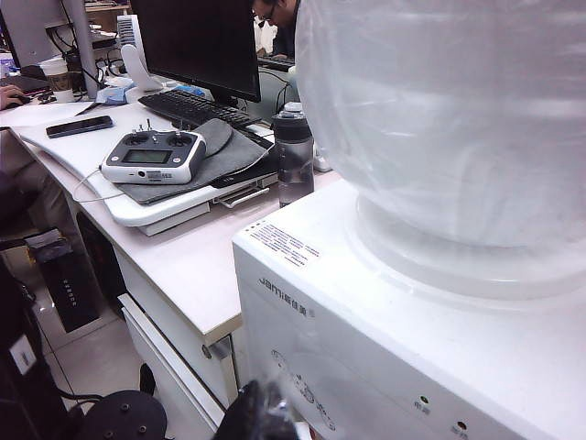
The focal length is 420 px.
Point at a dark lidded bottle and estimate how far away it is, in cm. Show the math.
Location: (295, 156)
Edge pixels: (278, 155), (312, 152)
Size in pixels = sqrt((312 - 278)^2 + (155 - 152)^2) = 34 px
Real size ≈ 6.4 cm
Depth = focal length * real size / size in pixels = 420 * 6.4 / 34 = 79.1 cm
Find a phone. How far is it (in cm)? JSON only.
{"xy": [79, 125], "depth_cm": 114.6}
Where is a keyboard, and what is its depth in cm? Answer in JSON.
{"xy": [193, 107], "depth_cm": 116.3}
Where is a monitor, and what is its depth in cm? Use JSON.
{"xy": [194, 41], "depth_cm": 107.1}
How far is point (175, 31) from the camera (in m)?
1.12
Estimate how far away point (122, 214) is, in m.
0.72
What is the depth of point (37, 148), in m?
1.14
